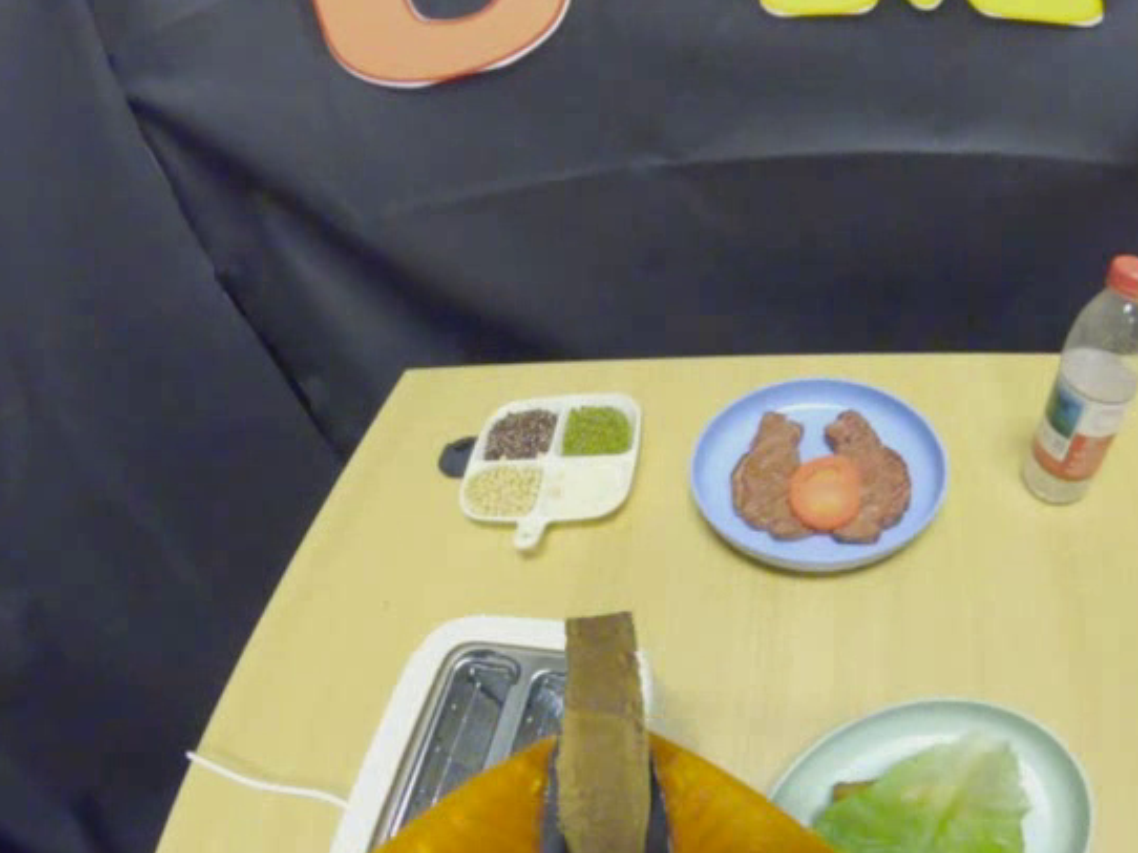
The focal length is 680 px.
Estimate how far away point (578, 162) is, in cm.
65.4
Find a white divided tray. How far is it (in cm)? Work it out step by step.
Position in the image: (584, 482)
Endpoints: (467, 471), (633, 471)
Apparent size = 633 − 467 = 166 px
True size ≈ 15.0 cm
Distance = focal length × true size / apparent size = 680 × 15.0 / 166 = 61.4 cm
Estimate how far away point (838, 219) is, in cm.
66.3
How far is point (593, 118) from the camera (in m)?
0.618
